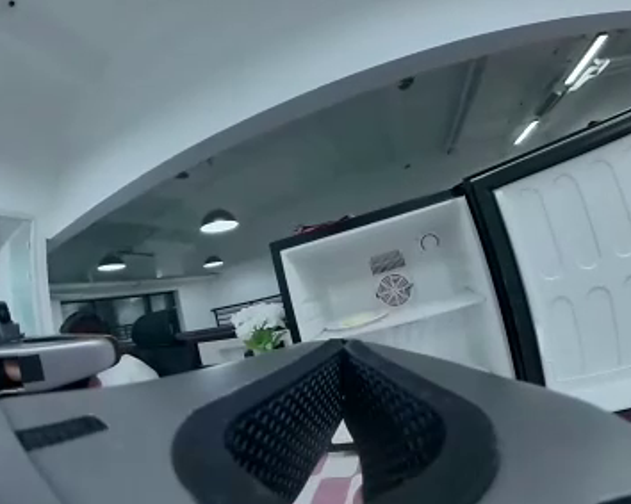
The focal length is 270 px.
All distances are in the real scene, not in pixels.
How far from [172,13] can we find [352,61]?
1.825 meters

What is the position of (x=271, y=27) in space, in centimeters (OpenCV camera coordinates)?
(-33.5, -149.4, 145.5)

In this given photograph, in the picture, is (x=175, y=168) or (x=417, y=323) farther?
(x=175, y=168)

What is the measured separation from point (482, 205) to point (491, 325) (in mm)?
245

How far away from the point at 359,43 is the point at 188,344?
1.799 meters

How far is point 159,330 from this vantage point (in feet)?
3.893

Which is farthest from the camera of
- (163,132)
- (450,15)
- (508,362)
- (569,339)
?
(163,132)

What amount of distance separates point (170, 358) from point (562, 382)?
137.5cm

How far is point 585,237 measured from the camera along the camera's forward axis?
28.6 cm

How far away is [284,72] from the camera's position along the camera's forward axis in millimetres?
1416

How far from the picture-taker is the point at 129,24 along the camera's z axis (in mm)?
1785

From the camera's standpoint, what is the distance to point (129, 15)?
1766 mm

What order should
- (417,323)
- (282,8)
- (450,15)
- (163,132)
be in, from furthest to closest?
(163,132) → (282,8) → (450,15) → (417,323)

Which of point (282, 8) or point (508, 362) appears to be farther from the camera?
point (282, 8)

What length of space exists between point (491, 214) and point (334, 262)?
17.05 inches

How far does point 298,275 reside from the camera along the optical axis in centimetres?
58.5

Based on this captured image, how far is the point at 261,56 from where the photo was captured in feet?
4.836

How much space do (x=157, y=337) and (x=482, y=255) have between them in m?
1.344

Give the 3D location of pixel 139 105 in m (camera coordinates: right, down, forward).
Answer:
(-1.475, -1.141, 1.842)

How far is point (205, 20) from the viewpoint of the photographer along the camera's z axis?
1618 millimetres

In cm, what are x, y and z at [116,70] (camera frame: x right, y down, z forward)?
(-192.6, -161.5, 191.6)

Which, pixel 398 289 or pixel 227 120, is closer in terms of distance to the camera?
pixel 398 289

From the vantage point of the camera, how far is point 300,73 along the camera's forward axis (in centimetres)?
137.9
